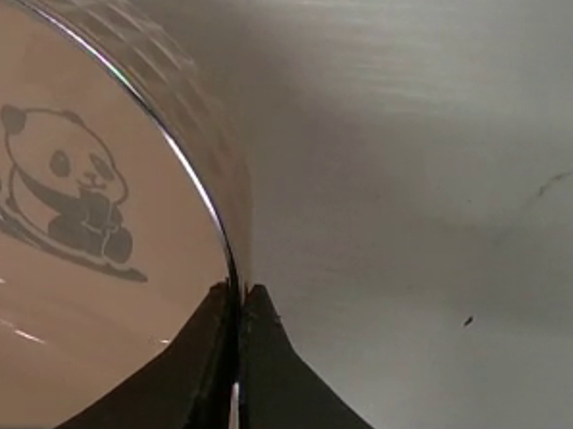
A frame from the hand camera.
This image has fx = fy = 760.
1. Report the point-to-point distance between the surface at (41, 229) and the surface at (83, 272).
1.6 centimetres
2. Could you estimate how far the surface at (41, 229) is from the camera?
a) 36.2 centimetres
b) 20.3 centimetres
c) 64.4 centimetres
b
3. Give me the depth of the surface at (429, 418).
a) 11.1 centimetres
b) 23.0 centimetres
b
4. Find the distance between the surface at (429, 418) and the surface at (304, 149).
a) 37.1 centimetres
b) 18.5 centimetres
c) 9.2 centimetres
c
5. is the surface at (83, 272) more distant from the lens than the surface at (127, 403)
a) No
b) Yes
b
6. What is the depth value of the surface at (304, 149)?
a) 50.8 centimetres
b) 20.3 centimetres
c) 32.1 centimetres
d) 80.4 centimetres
b
